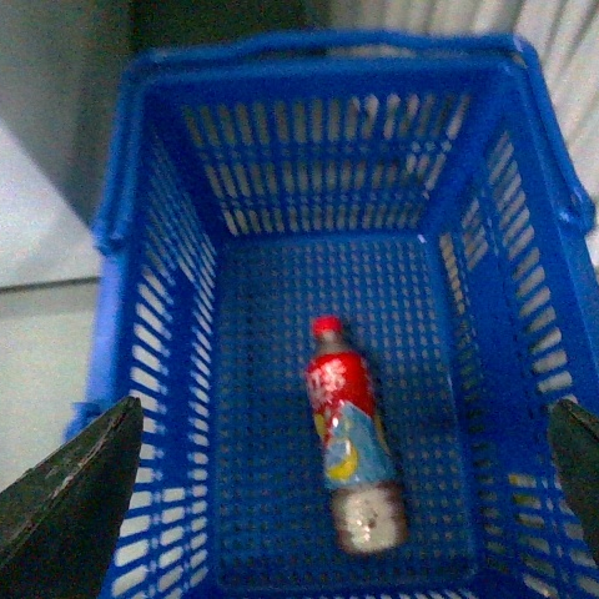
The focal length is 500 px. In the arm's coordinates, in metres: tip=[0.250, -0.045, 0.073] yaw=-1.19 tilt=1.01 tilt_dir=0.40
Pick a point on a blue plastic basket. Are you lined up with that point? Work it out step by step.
Blue plastic basket: at (501, 287)
Going straight down, the gripper lands at: (319, 534)
Error right in the image ~ 0.153 m
Error up in the image ~ 0.182 m
Image right, in the arm's axes = (cos(yaw), sin(yaw)) = (cos(-1.19), sin(-1.19)) = (0.372, -0.928)
Image up, in the arm's axes = (-sin(yaw), cos(yaw)) = (0.928, 0.372)
Move = error right * image right + error up * image up = 0.153 * (0.372, -0.928) + 0.182 * (0.928, 0.372) = (0.226, -0.074) m
Target = tip + move = (0.250, -0.045) + (0.226, -0.074) = (0.476, -0.119) m
Length of the move = sqrt(0.226**2 + (-0.074)**2) = 0.238 m
Lined up (within 0.02 m)? 0.238 >= 0.02, so no
